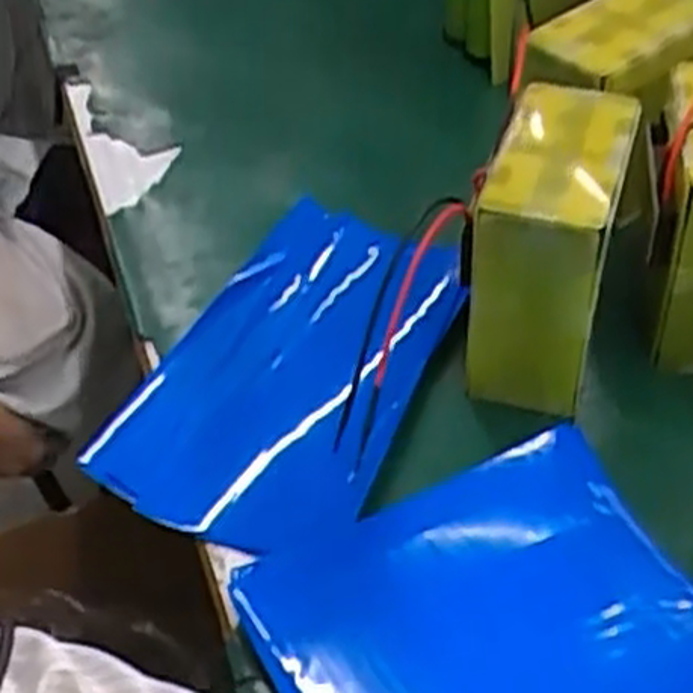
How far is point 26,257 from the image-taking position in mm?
1069

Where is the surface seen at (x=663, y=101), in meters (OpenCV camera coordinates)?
(0.210, -0.162, 0.758)

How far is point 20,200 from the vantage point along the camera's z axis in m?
1.125

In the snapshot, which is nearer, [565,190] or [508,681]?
[508,681]

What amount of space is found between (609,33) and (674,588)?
0.395m

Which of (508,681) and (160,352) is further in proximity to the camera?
(160,352)

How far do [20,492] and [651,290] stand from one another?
30.00 inches

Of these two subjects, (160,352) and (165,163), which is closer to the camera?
(160,352)

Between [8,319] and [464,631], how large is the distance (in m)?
0.599

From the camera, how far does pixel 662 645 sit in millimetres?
545

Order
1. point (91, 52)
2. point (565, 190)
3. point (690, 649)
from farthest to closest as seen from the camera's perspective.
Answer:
point (91, 52) > point (565, 190) > point (690, 649)

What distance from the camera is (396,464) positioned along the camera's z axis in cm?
64.8

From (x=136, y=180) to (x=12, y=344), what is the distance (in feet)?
0.680

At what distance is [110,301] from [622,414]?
494mm

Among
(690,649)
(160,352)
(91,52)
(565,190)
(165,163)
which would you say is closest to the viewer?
(690,649)

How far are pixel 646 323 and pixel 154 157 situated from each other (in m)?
0.397

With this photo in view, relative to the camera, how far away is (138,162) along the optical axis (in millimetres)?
906

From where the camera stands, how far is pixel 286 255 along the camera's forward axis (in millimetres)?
811

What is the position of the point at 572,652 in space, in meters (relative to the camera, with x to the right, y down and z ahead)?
(0.111, 0.151, 0.547)

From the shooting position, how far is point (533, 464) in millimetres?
591

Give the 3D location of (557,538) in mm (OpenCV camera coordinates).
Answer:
(104, 94, 551)

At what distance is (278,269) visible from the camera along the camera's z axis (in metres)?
0.792

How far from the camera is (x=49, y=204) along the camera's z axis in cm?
108.3
